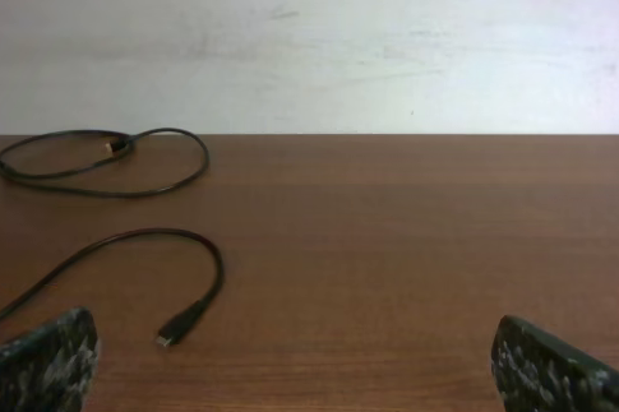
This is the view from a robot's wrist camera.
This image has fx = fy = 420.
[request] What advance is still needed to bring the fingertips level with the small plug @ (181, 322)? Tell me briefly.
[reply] Looks like 16.6 cm.
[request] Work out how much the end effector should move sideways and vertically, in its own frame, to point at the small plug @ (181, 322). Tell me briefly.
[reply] Move 9.2 cm left and 15.8 cm down.
